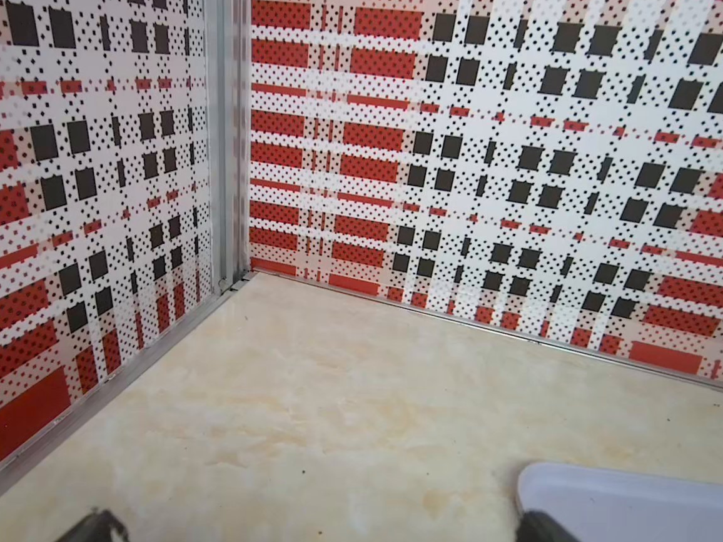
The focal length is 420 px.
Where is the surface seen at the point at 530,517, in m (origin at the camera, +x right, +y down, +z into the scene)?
(0.035, 0.049, 0.090)

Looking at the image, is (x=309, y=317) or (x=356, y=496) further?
(x=309, y=317)

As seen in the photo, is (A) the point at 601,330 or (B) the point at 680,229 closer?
(B) the point at 680,229

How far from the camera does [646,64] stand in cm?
41.6

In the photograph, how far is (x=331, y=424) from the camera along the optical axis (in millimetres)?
317

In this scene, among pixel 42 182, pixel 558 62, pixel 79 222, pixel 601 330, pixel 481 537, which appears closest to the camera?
pixel 481 537

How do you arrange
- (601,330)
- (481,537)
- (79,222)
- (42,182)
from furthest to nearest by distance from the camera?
(601,330), (79,222), (42,182), (481,537)

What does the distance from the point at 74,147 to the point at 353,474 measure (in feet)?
1.01

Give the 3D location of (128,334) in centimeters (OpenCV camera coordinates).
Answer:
(-23.9, 6.1, 40.6)

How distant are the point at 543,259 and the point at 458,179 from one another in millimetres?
128

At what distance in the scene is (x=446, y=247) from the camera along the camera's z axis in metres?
0.52

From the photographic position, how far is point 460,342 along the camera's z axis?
44.8 cm

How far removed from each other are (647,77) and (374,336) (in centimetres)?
32.8

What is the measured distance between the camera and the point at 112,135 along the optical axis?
345 millimetres

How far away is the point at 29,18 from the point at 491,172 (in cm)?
41.8

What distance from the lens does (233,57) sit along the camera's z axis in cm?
45.4

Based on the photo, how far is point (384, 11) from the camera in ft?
1.44

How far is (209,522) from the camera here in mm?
232

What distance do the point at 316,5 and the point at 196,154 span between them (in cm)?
19.0

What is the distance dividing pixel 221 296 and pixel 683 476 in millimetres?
449

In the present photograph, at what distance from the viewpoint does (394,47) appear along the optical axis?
17.64 inches

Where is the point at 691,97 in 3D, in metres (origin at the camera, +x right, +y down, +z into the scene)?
(0.289, -0.142, 0.419)

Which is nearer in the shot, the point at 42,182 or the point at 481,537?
the point at 481,537
